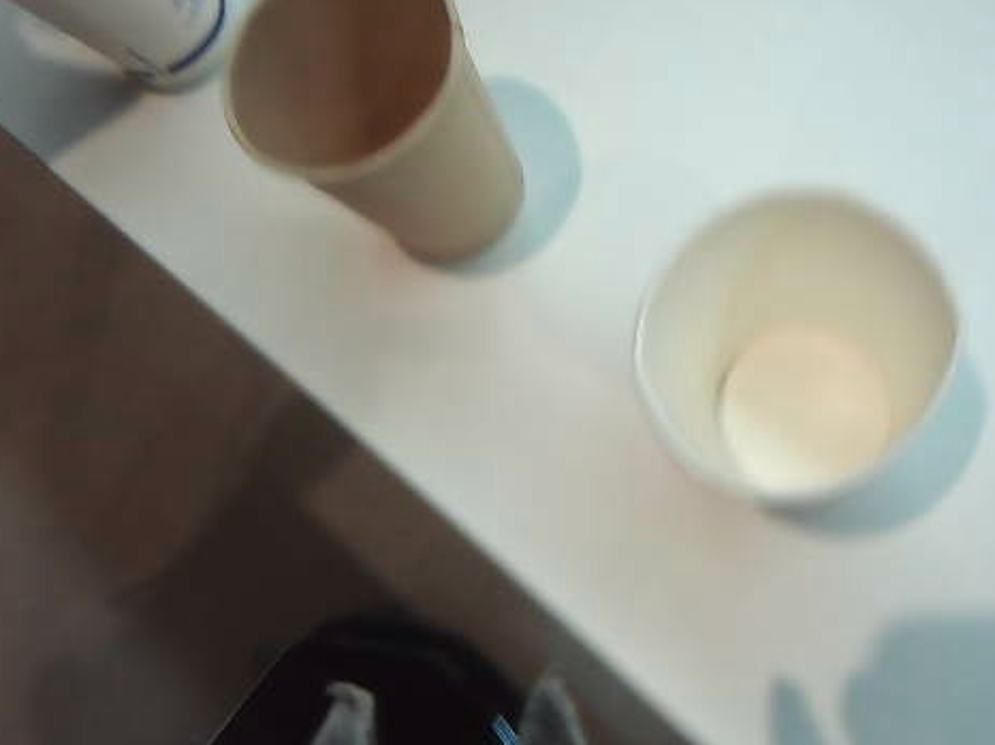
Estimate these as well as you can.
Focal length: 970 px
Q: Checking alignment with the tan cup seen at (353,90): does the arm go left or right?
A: left
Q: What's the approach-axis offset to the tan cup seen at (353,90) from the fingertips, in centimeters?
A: 26.3
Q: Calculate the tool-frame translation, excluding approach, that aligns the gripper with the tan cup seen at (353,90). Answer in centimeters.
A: 6.2 left / 2.7 down
